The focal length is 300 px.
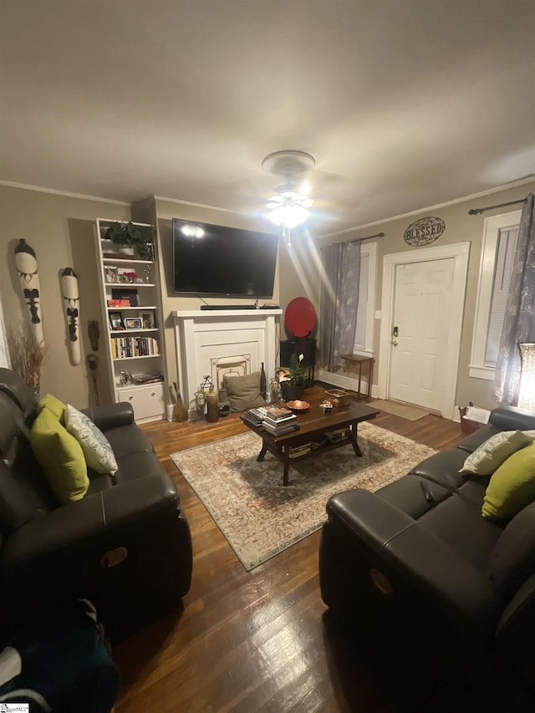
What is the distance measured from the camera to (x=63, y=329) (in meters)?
3.21

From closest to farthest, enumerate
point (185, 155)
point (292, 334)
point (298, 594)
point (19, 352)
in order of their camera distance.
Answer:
point (298, 594) < point (185, 155) < point (19, 352) < point (292, 334)

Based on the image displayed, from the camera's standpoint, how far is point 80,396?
11.2 ft

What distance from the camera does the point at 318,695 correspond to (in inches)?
42.6

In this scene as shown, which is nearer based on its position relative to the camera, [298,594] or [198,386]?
[298,594]

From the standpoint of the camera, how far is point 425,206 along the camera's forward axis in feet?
11.4

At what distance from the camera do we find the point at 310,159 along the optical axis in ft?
7.41

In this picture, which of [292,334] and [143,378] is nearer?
[143,378]

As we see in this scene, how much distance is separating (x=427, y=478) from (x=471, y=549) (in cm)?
49

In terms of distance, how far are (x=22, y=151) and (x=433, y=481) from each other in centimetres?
359

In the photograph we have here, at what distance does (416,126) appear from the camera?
75.4 inches

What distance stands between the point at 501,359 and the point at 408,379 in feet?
3.81

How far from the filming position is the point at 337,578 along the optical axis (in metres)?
1.23

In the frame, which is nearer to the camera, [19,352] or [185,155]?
[185,155]

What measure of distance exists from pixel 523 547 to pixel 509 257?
10.1ft

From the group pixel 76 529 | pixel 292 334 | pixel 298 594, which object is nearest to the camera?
pixel 76 529

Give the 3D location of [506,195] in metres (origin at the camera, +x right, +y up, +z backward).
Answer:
(2.33, 1.57, -2.89)

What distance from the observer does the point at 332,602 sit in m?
1.28

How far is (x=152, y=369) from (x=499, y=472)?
343 centimetres

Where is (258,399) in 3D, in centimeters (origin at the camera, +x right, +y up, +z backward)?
(-11, -55, -386)

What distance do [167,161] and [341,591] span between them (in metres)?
2.99

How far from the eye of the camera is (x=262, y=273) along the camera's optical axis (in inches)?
154

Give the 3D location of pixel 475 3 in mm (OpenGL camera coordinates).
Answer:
(797, 1353, -1140)
